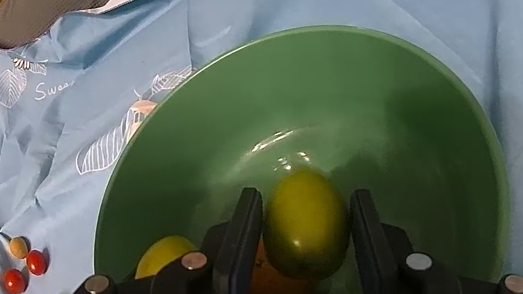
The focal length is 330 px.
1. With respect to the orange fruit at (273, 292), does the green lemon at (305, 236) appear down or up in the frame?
Up.
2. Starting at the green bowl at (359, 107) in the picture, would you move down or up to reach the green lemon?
Down.
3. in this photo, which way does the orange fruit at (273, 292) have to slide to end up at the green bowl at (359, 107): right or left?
Right.
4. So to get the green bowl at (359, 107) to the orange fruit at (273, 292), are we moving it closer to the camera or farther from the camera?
Closer.
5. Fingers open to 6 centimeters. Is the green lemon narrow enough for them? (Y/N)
Y.
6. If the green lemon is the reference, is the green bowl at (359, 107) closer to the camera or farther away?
Farther.
